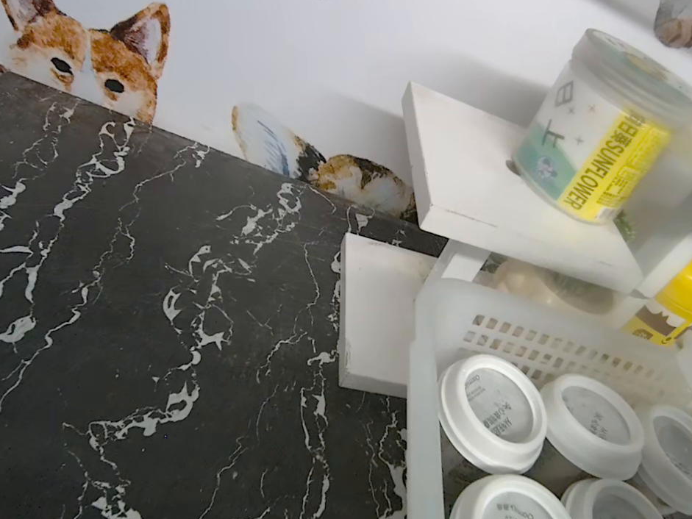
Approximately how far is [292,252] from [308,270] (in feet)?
0.074

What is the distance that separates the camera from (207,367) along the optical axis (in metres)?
0.344

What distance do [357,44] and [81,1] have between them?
245 mm

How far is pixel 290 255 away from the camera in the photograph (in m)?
0.443

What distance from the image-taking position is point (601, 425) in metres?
0.304

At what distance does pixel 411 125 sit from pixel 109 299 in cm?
23.5

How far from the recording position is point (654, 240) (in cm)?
37.5

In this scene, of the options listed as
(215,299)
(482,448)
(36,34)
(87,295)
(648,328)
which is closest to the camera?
(482,448)

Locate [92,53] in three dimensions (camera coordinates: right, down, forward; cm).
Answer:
(-23.5, -18.1, 49.9)

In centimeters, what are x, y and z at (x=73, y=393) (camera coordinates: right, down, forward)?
(-15.8, 7.5, 30.7)

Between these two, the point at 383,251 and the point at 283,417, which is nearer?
the point at 283,417

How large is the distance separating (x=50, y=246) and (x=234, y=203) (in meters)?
0.148

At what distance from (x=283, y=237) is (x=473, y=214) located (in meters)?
0.224

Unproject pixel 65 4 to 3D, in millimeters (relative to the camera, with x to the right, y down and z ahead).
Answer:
(-246, -212, 475)

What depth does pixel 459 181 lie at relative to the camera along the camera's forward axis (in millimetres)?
292

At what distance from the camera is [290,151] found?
53.2 centimetres

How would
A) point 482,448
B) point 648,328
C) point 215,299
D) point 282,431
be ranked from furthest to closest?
point 648,328
point 215,299
point 282,431
point 482,448

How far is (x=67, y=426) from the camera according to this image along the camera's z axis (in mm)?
293

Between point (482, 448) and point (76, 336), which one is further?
point (76, 336)

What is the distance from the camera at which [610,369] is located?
0.337m

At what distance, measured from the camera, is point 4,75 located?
0.487 metres

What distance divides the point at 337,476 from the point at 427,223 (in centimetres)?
16.6

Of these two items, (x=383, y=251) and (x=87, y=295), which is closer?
(x=87, y=295)
